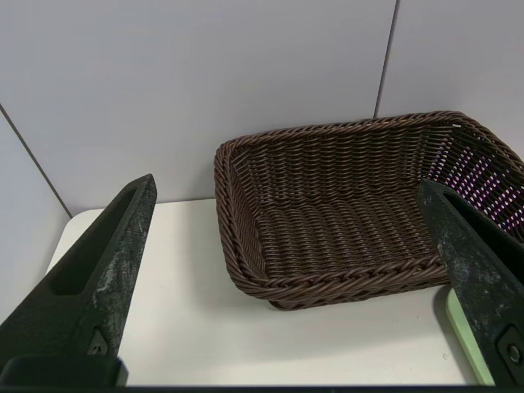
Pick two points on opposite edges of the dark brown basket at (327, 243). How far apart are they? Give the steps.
Actual size ~ 18.9 cm
Opposite edges: (383, 118), (407, 290)
Size in the image = sqrt((407 - 383)**2 + (290 - 118)**2) = 174 px
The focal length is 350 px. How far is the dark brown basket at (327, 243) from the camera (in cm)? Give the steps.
Depth = focal length * actual size / size in the image = 350 * 18.9 / 174 = 38.0 cm
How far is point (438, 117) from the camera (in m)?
0.40
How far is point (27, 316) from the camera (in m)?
0.07
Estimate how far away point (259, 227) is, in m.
0.42
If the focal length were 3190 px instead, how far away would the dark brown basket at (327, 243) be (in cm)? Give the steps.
Depth = focal length * actual size / size in the image = 3190 * 18.9 / 174 = 346.5 cm
